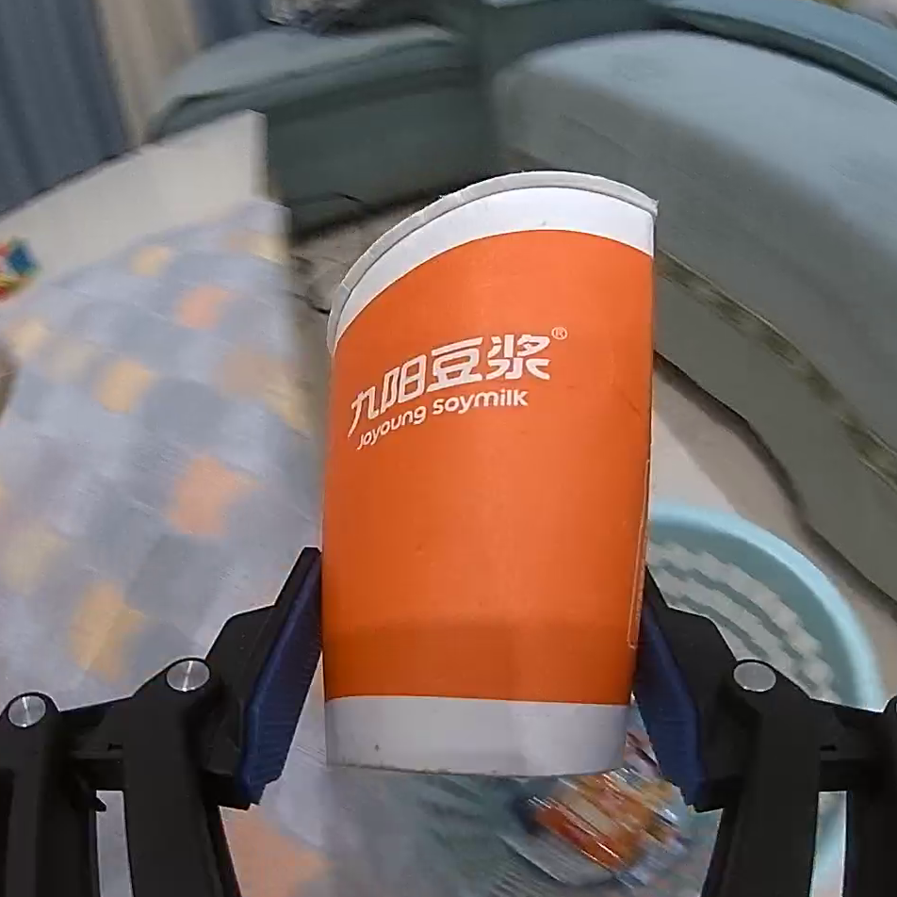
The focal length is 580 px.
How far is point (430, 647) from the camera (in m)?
0.083
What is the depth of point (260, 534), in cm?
27.1
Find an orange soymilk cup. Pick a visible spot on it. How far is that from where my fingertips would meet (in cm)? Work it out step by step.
Where the fingertips would meet: at (480, 583), depth ≈ 12.9 cm
Orange soymilk cup: at (494, 327), depth ≈ 9.6 cm
Ahead = object depth − fingertip depth = 9.6 − 12.9 = -3.3 cm
Right of the fingertips ≈ 0.2 cm
Down from the fingertips ≈ -5.2 cm
Distance = √(ahead² + right² + down²) = √((-3.3)² + 0.2² + (-5.2)²) = 6.2 cm
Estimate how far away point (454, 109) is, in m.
1.171
